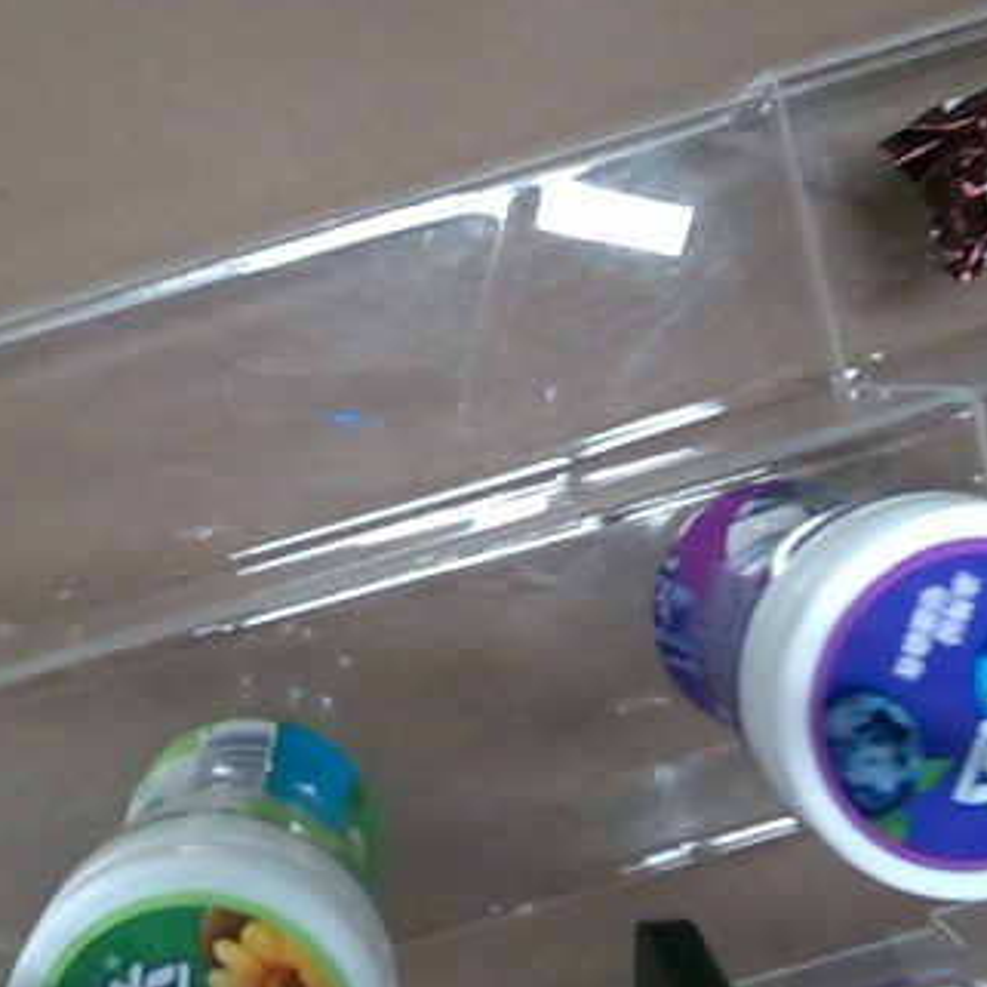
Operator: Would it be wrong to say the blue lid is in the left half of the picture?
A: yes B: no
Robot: A
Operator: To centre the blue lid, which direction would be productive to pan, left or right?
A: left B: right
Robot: B
